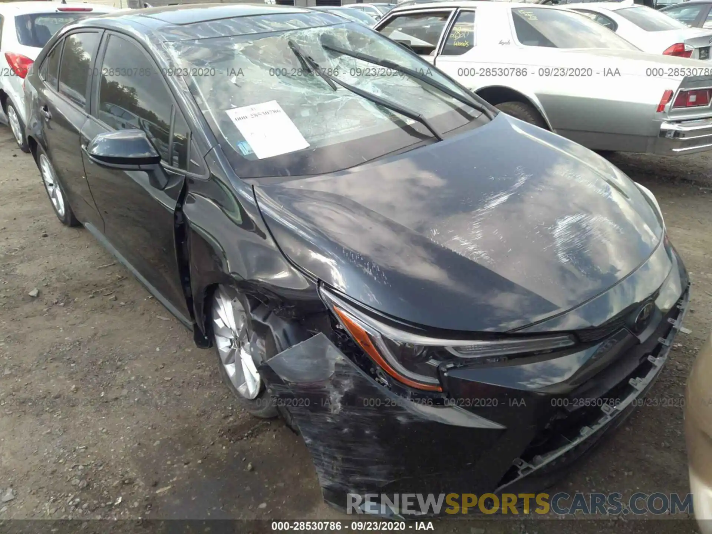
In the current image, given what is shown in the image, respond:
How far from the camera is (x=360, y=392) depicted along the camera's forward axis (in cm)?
157

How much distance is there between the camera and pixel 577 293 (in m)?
1.66

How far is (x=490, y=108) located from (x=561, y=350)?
1755 mm

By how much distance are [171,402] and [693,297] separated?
9.77 ft

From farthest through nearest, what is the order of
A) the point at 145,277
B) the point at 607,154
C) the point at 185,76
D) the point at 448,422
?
the point at 607,154 > the point at 145,277 > the point at 185,76 > the point at 448,422

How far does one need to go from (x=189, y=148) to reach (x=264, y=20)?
1.02 m

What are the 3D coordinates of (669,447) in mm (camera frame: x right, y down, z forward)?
(1288, 740, 2162)

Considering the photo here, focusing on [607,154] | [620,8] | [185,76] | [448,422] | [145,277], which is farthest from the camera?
[620,8]

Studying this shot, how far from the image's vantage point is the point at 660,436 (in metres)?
2.21

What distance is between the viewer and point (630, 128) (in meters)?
4.26

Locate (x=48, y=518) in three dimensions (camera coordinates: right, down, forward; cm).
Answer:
(-119, 97, 204)

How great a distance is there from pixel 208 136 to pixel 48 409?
1582 millimetres

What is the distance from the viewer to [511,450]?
1.57 meters

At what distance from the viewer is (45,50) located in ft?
12.7

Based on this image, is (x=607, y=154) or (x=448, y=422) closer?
(x=448, y=422)

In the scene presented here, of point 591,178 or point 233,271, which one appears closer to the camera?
point 233,271

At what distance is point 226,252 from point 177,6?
179 cm

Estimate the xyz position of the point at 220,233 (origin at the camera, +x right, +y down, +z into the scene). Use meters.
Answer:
(-0.52, -0.13, 2.02)

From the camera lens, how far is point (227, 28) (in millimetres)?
2604

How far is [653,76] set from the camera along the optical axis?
418cm

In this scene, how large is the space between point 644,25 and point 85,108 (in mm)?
7725

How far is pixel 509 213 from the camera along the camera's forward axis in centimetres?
193

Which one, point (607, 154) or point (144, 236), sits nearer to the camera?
point (144, 236)
